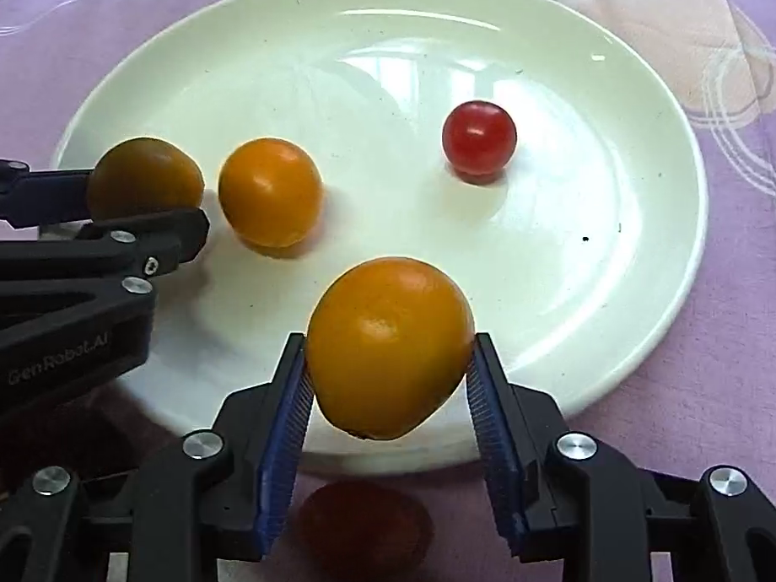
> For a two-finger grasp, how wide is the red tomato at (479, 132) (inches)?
1.1 inches
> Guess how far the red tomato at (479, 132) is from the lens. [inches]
7.3 inches
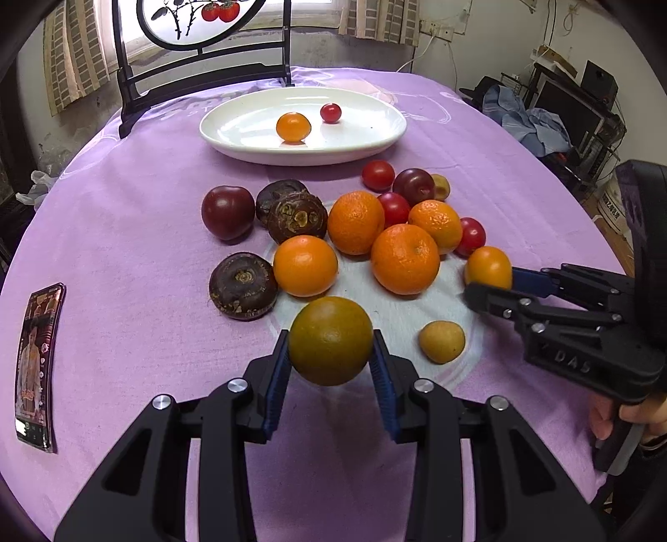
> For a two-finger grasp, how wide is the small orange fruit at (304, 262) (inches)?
1.5 inches
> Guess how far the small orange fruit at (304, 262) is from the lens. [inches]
5.6 inches
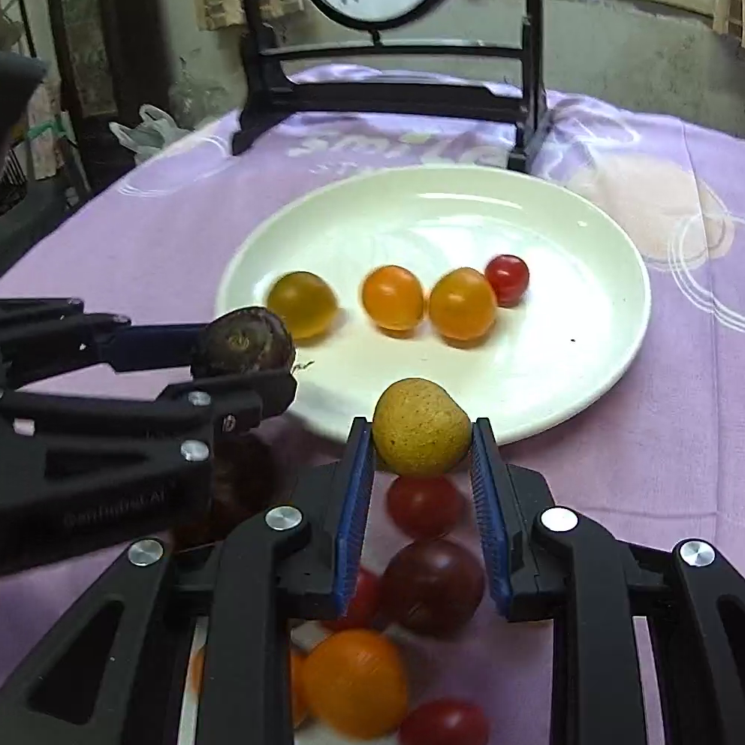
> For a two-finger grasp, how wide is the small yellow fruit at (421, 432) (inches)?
0.9 inches
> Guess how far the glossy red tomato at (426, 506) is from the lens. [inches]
6.8 inches
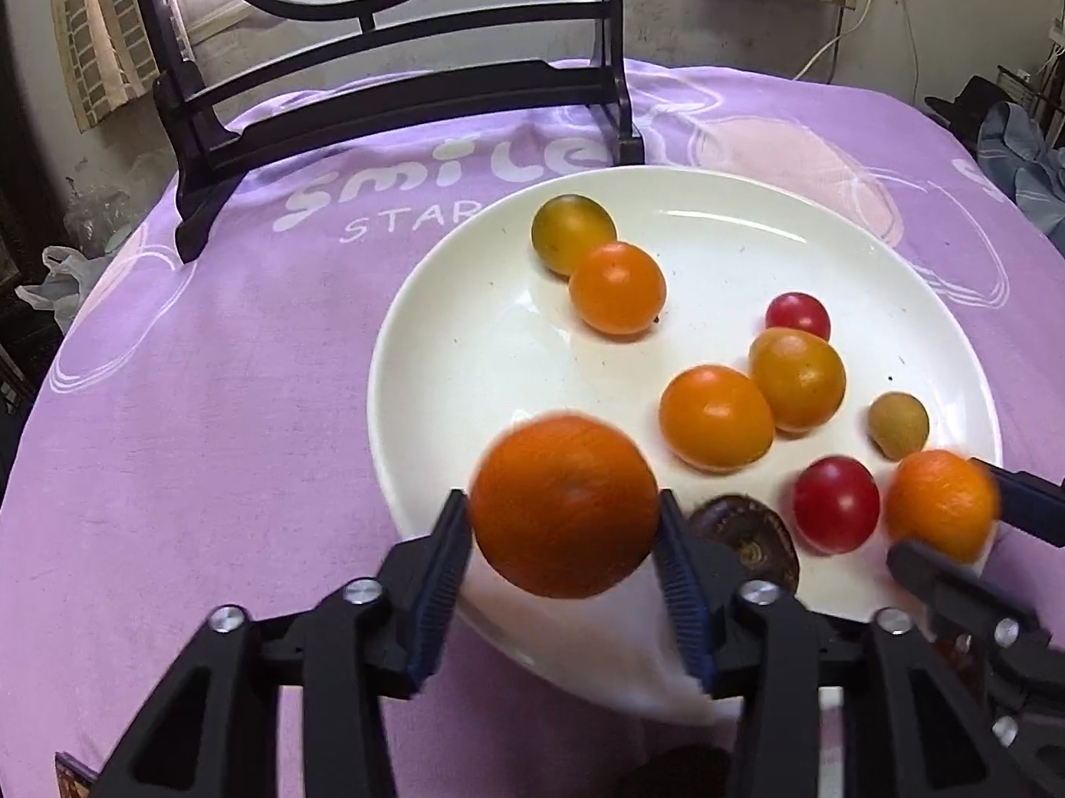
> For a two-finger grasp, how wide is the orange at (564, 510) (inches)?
1.6 inches
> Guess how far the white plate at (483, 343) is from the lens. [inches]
7.7 inches
